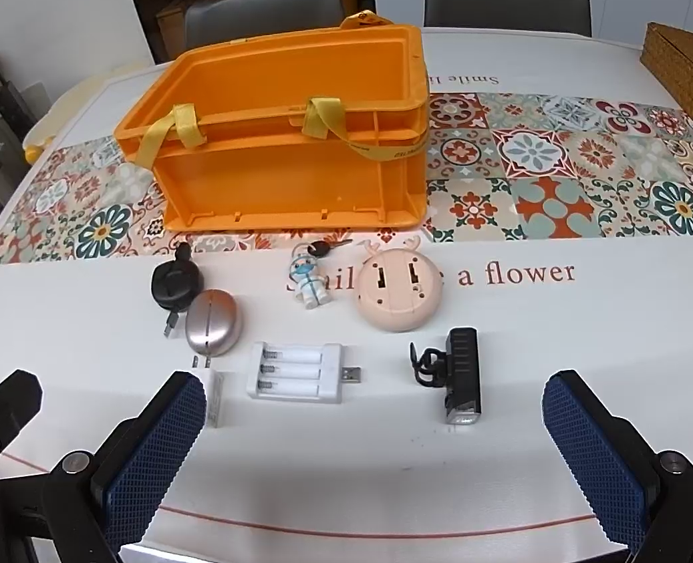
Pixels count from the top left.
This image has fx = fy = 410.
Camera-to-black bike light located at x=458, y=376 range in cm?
28.6
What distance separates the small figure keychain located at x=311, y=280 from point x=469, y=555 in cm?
25.9
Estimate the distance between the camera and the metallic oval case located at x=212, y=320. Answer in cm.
34.1
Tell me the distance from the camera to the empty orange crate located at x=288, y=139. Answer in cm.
32.6
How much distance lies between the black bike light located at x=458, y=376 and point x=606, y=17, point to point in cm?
140.3
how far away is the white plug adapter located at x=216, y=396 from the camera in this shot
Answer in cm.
32.7
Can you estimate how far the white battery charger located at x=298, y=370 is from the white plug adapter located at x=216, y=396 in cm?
7.5
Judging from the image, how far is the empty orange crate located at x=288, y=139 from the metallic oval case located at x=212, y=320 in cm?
16.6
